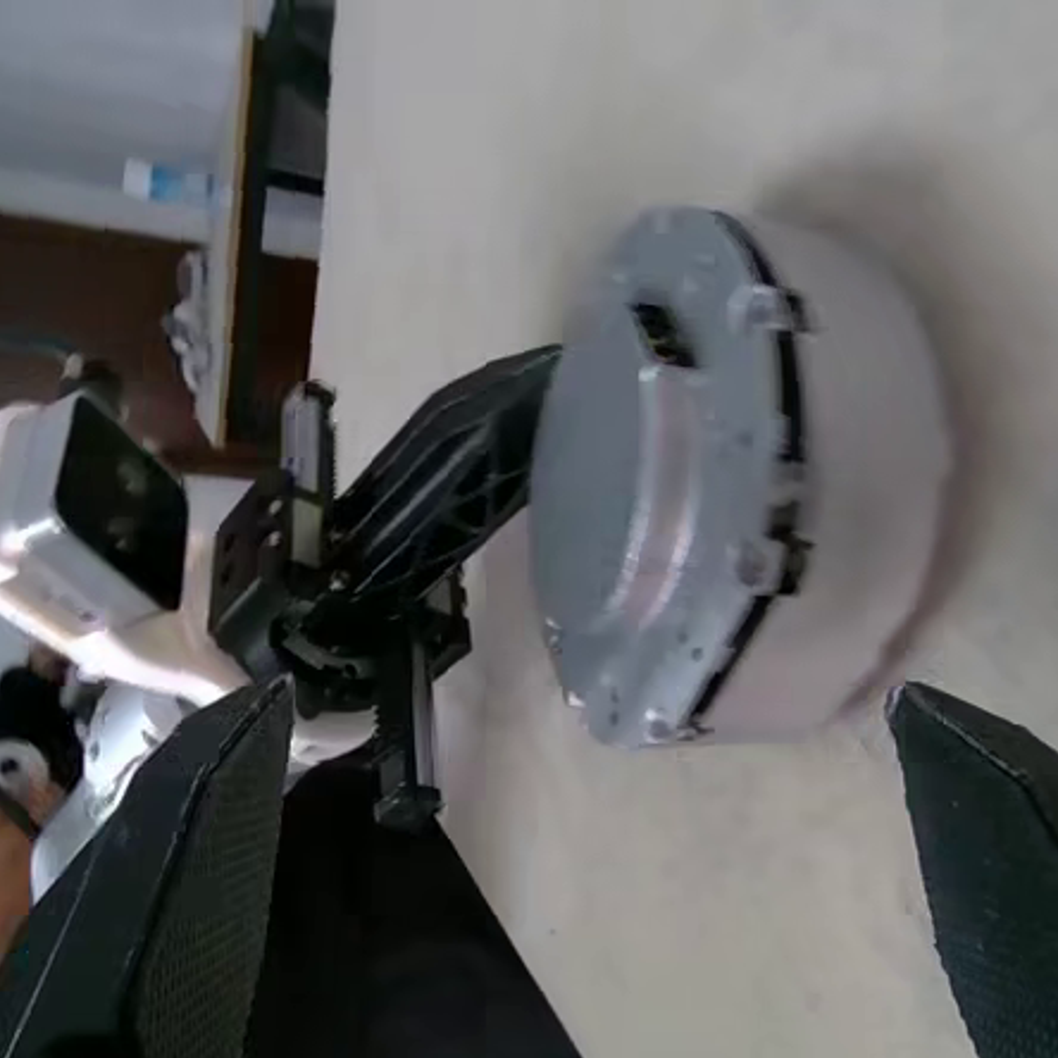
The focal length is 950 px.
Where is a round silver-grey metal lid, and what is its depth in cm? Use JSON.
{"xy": [668, 453], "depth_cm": 13.0}
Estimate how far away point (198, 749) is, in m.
0.083
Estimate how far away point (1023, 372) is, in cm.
12.4
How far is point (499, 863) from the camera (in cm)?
29.1
